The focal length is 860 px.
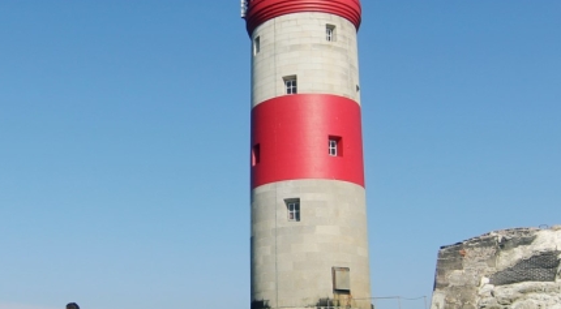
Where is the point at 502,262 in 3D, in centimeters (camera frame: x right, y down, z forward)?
(772, 377, 3022)

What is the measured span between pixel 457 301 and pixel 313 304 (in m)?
5.43

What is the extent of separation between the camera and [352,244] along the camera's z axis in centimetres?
3322

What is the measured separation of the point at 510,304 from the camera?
2886 cm

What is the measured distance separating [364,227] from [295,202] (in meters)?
3.05

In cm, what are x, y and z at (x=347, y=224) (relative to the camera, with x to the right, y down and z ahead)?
(256, 271, 3315)

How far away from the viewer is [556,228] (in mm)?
30381

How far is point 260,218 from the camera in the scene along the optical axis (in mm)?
33782

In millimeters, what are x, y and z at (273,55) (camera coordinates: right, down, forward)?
(-311, -4031, 35085)

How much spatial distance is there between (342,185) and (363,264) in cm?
318

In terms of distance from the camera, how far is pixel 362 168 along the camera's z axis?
34702 mm

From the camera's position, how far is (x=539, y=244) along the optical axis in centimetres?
2996

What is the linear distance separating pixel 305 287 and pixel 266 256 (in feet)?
6.78

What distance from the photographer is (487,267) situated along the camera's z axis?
30216 mm

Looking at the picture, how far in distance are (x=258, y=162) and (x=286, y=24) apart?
5.75 meters

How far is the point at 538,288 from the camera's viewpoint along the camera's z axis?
28838 mm

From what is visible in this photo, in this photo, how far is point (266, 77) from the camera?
115 feet

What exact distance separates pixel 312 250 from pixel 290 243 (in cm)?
92
